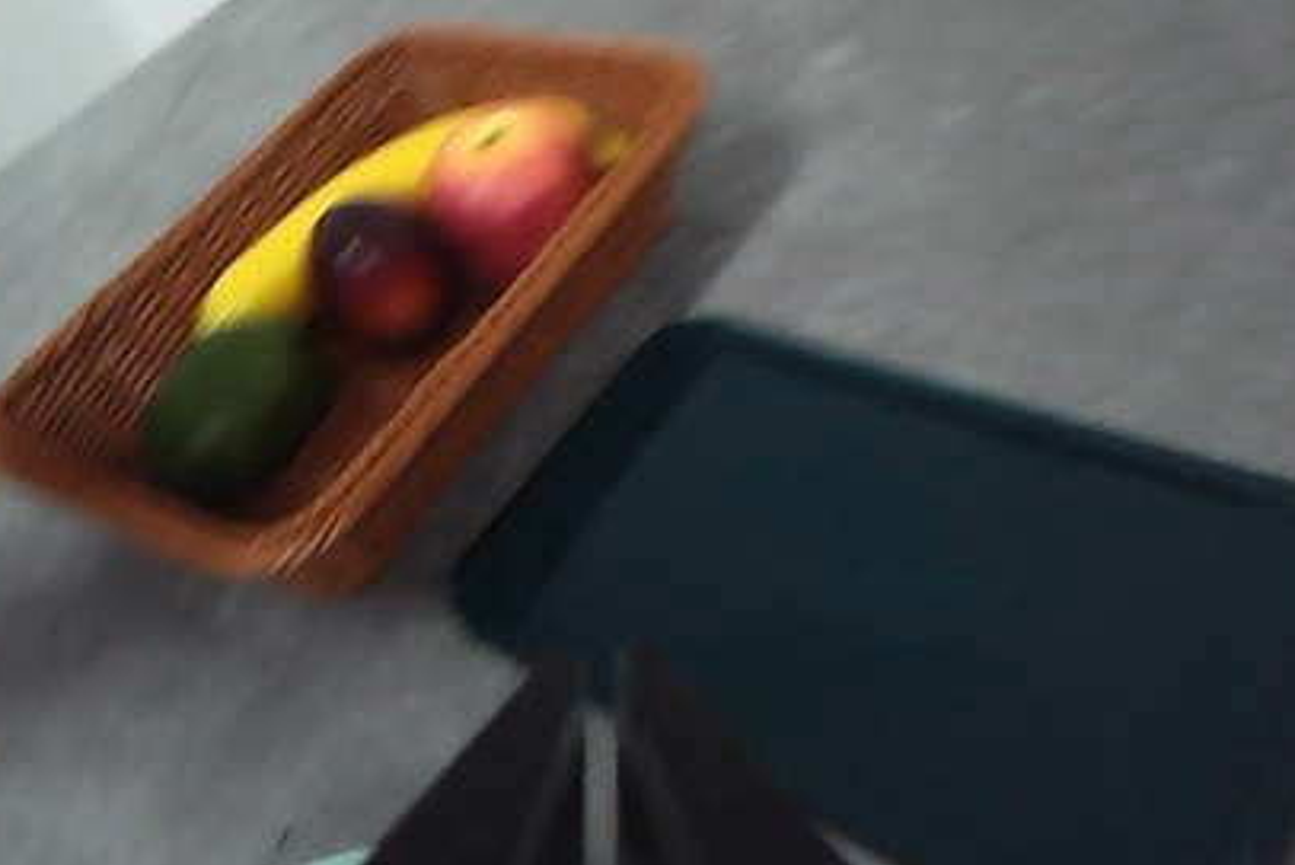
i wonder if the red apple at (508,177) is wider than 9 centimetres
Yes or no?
no
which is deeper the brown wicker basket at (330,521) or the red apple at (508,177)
the red apple
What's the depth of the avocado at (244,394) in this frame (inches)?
21.5 inches
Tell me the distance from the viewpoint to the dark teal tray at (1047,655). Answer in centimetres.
42.0 centimetres
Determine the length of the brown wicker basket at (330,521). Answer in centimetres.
28.2 centimetres
